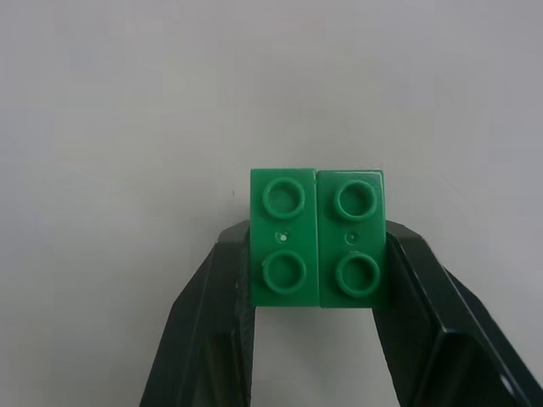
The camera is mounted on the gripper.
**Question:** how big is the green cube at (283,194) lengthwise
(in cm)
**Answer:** 3.3 centimeters

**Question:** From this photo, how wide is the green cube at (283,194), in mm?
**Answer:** 16 millimeters

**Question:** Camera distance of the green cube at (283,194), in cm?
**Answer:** 8.2 centimeters

